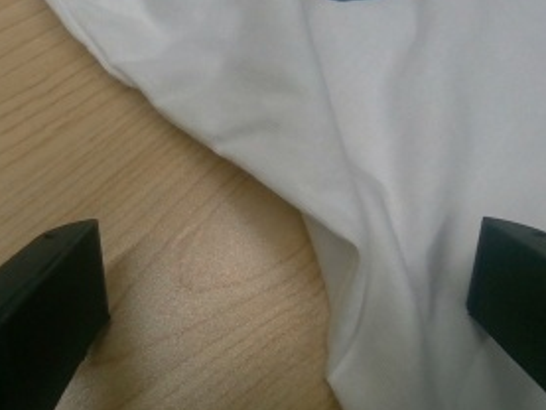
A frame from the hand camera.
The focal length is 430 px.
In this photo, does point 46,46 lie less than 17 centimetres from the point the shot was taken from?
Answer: Yes.
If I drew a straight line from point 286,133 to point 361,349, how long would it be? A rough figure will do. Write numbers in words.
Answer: Six centimetres.
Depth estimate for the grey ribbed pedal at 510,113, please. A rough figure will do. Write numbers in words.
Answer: Grey ribbed pedal not visible.
